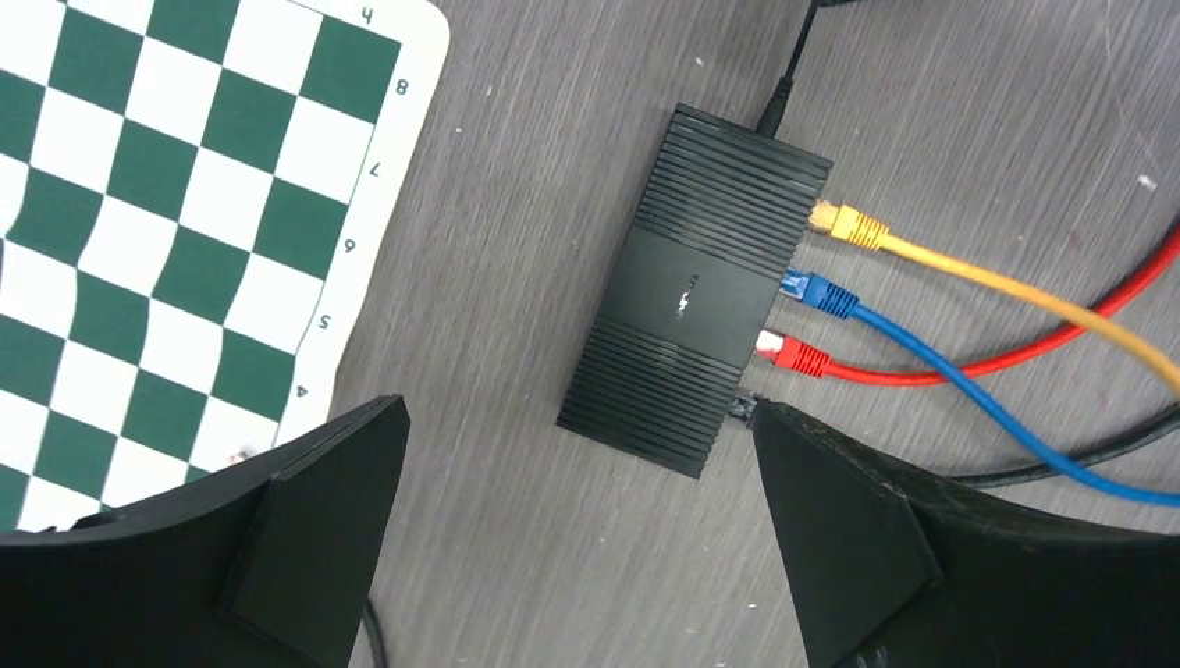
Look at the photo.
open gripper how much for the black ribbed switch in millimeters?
64 mm.
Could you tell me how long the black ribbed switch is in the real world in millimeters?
136 mm.
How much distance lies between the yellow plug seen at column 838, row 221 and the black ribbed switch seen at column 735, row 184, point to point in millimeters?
47 mm.
